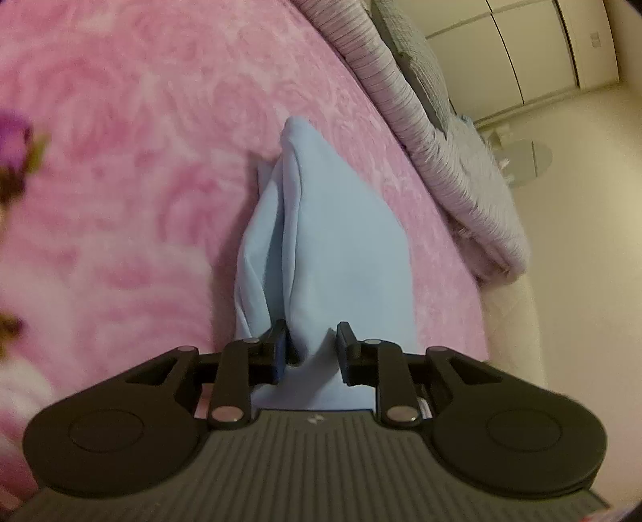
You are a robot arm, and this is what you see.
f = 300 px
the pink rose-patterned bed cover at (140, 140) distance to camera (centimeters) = 14.0
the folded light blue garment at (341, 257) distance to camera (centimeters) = 19.9
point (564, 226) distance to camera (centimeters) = 128.1
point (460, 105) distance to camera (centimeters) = 192.9
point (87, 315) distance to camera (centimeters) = 9.5
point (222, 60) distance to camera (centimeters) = 23.3
